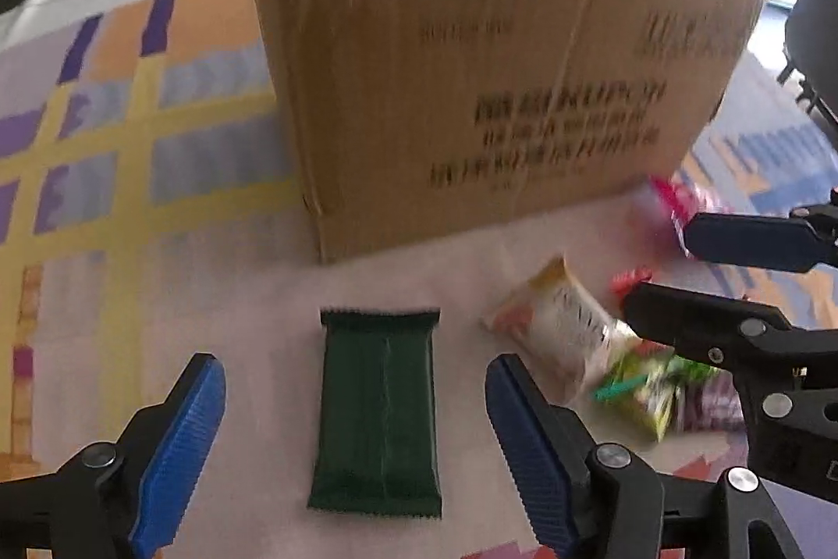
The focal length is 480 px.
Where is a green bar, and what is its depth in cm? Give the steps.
Location: (377, 413)
Edge pixels: (319, 413), (434, 413)
Size in the image = 434 − 319 = 115 px
Actual size ≈ 4.7 cm
Depth = focal length × actual size / size in the image = 480 × 4.7 / 115 = 19.6 cm
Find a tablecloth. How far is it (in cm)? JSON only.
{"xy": [86, 191], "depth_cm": 27.7}
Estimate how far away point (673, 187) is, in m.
0.23
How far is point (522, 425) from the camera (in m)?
0.09
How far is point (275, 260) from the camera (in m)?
0.24
